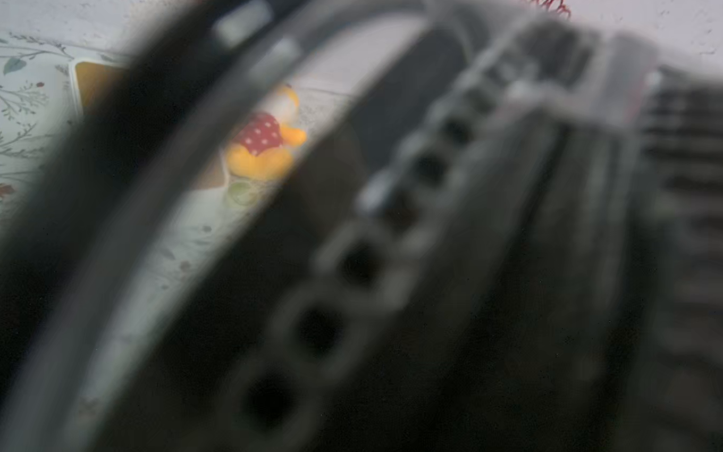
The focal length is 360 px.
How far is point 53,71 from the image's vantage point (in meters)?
0.459

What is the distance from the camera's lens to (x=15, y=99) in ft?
1.372

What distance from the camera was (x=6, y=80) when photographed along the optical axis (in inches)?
16.78

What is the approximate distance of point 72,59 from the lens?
485 millimetres

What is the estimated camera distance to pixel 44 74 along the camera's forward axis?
45.3 centimetres

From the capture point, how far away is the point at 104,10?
51.1 centimetres

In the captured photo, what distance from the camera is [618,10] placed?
54.1cm

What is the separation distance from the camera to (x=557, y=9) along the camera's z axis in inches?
23.99

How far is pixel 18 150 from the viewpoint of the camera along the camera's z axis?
38.8 cm
